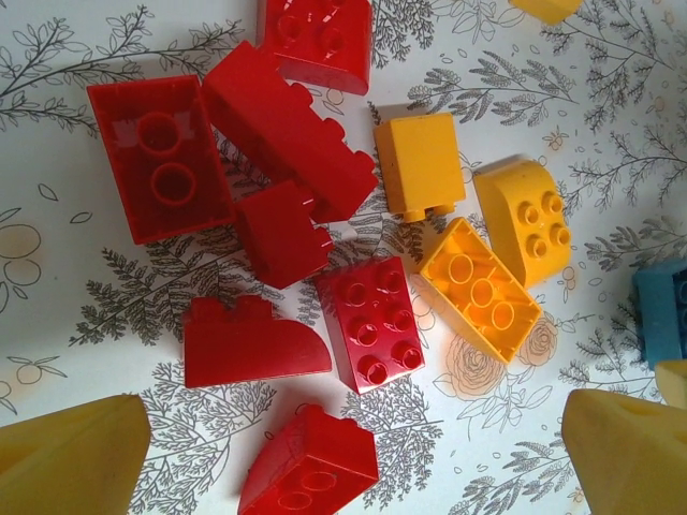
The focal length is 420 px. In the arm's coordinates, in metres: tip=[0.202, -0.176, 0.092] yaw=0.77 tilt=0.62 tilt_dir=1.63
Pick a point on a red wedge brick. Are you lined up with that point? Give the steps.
Red wedge brick: at (308, 464)
Spot straight below the gripper: (293, 364)
Gap right in the picture ≈ 0.004 m
Gap up in the picture ≈ -0.035 m
Picture right, in the arm's axes = (cos(yaw), sin(yaw)) = (cos(0.77), sin(0.77)) = (0.718, 0.696)
Picture up, in the arm's axes = (-sin(yaw), cos(yaw)) = (-0.696, 0.718)
Move = gap right × picture right + gap up × picture up = 0.004 × (0.718, 0.696) + (-0.035) × (-0.696, 0.718) = (0.027, -0.022) m
Goal = tip + move = (0.202, -0.176) + (0.027, -0.022) = (0.229, -0.198) m
Length of the move = √(0.027² + (-0.022)²) = 0.035 m
Lined up (within 0.02 m)? 0.035 ≥ 0.02, so no
